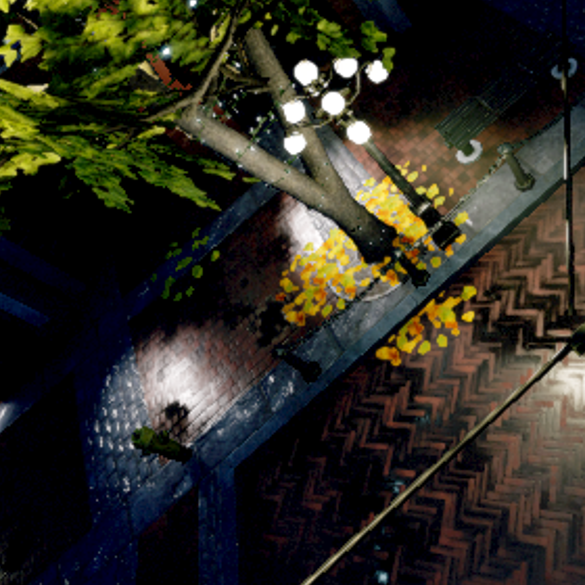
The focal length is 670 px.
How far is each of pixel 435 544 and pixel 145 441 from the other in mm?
4091

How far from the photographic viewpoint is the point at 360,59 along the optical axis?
40.0 ft

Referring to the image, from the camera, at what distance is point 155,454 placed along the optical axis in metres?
11.0

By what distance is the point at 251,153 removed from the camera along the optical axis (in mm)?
8058

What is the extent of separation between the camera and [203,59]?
663cm

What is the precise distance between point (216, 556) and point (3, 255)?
692cm

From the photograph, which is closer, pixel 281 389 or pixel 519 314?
pixel 519 314

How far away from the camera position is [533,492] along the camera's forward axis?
7503 mm

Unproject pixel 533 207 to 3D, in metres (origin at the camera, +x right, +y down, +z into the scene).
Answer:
(3.34, -1.15, 8.88)

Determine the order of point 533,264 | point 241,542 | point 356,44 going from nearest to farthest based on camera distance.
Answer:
1. point 533,264
2. point 241,542
3. point 356,44

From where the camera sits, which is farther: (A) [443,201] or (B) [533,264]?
(A) [443,201]

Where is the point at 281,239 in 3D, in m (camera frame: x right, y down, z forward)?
(-0.16, -0.95, 11.63)

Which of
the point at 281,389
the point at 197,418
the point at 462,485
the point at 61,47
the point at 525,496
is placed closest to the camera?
the point at 61,47

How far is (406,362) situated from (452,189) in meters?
2.64

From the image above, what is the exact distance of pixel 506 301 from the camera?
8.62 metres

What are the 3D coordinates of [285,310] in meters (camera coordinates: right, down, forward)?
(-0.06, 0.20, 10.75)

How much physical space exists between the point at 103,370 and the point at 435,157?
22.3 ft

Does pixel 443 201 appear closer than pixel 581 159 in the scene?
No

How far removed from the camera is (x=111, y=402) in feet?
40.0

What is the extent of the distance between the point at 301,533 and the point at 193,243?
5812 mm

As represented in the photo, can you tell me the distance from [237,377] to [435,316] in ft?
10.7

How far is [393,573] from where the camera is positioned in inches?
321

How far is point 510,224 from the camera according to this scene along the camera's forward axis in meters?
8.93
